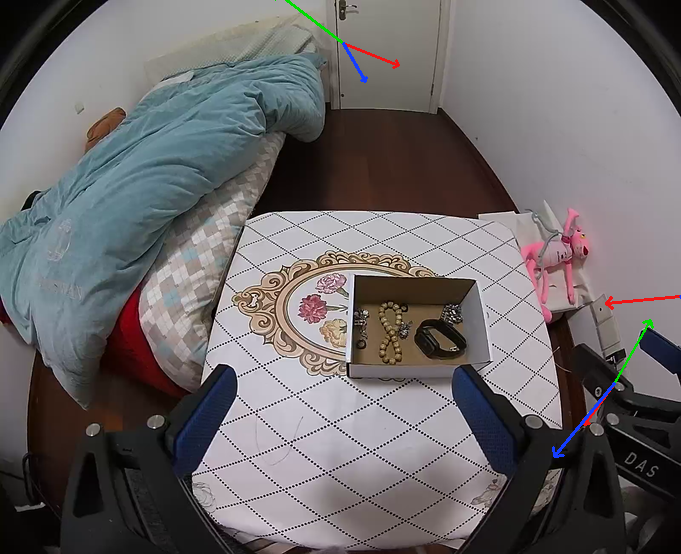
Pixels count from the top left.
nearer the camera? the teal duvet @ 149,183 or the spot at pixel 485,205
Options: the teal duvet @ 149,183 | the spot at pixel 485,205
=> the teal duvet @ 149,183
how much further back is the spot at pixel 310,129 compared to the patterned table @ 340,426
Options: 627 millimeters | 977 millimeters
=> 627 millimeters
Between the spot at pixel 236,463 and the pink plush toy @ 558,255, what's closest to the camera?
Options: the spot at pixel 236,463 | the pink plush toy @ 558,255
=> the spot at pixel 236,463
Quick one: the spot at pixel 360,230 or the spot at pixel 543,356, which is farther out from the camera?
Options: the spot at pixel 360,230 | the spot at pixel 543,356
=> the spot at pixel 360,230
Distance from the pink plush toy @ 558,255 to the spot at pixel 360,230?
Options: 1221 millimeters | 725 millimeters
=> 725 millimeters
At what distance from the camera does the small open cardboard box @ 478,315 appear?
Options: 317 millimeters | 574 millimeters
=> 317 millimeters
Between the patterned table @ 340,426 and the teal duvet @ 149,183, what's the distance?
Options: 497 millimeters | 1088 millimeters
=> 497 millimeters
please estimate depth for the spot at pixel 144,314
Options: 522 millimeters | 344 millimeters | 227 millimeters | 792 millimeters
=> 344 millimeters
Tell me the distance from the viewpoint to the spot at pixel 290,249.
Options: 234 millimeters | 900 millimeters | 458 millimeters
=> 458 millimeters
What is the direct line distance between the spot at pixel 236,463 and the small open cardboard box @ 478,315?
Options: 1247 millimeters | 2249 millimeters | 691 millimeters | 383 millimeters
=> 383 millimeters
